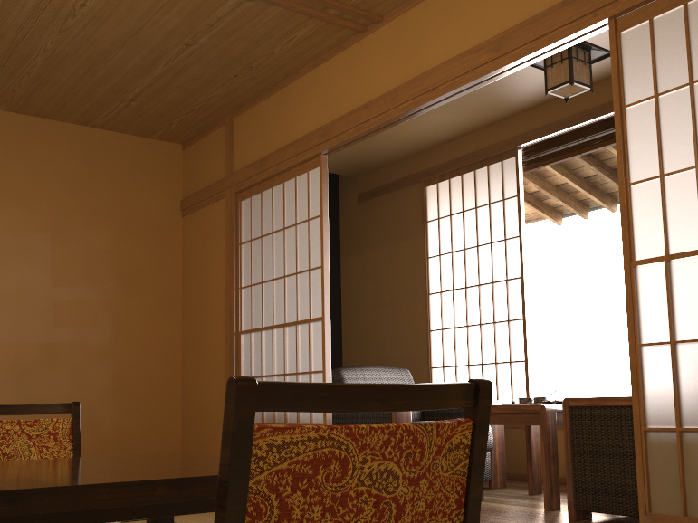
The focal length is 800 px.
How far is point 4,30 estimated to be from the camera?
425 cm

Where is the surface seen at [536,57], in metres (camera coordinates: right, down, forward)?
(0.78, -0.85, 3.43)

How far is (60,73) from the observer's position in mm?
4802

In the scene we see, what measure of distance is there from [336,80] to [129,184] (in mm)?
2028

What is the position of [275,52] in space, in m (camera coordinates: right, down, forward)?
(-0.42, -1.18, 4.61)

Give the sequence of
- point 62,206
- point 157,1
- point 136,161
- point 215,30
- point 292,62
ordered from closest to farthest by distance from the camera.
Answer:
point 157,1, point 215,30, point 292,62, point 62,206, point 136,161

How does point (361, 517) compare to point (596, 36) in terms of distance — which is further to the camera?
point (596, 36)

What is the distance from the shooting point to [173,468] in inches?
79.0

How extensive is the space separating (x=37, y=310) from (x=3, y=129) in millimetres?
1220

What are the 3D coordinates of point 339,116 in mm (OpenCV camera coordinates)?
(-51, -796, 4468)

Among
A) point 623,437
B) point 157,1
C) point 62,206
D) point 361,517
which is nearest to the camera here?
point 361,517

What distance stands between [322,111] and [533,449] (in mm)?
2243

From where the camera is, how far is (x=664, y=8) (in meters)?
2.95

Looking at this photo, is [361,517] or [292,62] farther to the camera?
[292,62]

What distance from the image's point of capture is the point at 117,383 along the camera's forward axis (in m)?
5.50

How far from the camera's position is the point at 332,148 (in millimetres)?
4526

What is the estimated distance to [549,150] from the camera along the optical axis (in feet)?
18.1

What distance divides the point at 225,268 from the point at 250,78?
1.25 meters

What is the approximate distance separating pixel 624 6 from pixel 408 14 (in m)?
1.28

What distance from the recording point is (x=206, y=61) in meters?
4.70

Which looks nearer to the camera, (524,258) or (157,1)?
(157,1)

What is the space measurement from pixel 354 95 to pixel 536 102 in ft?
5.39

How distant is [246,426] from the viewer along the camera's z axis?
1038 mm
